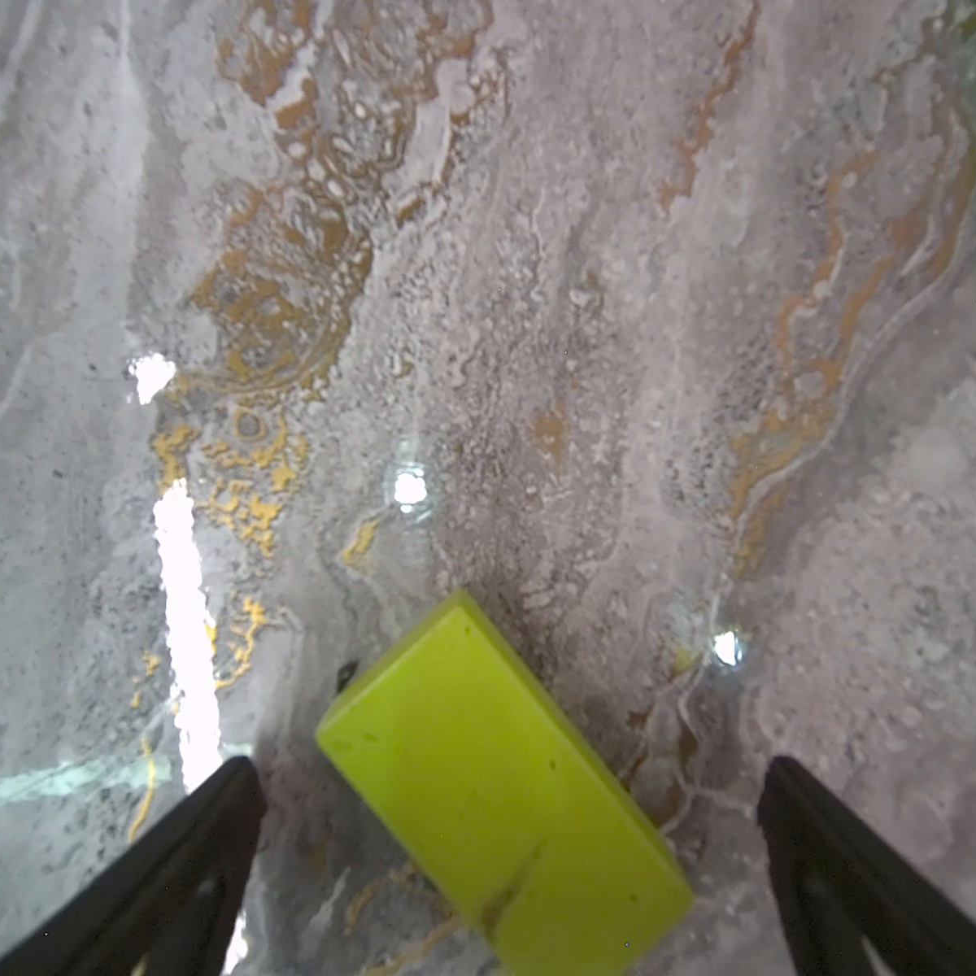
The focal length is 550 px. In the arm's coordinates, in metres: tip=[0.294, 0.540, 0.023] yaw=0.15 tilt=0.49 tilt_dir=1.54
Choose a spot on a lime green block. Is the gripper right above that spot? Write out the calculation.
Lime green block: pixel (446, 734)
Spot straight below the gripper: (507, 791)
Error right in the picture ≈ -0.010 m
Error up in the picture ≈ 0.014 m
Picture right, in the arm's axes = (cos(yaw), sin(yaw)) = (cos(0.15), sin(0.15)) = (0.989, 0.149)
Picture up, in the arm's axes = (-sin(yaw), cos(yaw)) = (-0.149, 0.989)
Move = error right × picture right + error up × picture up = -0.010 × (0.989, 0.149) + 0.014 × (-0.149, 0.989) = (-0.012, 0.012) m
New position = tip + move = (0.294, 0.540) + (-0.012, 0.012) = (0.282, 0.552) m
Distance to move = √((-0.012)² + 0.012²) = 0.017 m
Lined up (within 0.02 m)? 0.017 < 0.02, so yes
